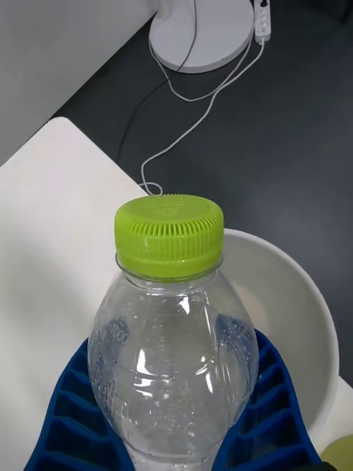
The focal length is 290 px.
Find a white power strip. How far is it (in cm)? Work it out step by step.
Location: (262, 12)
Endpoints: (255, 21), (270, 21)
Size in pixels = 270 - 255 = 15 px
Real size ≈ 7.8 cm
Distance = focal length * real size / size in pixels = 290 * 7.8 / 15 = 150.8 cm
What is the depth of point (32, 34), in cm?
130.0
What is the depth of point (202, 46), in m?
1.53
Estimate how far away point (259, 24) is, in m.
1.49
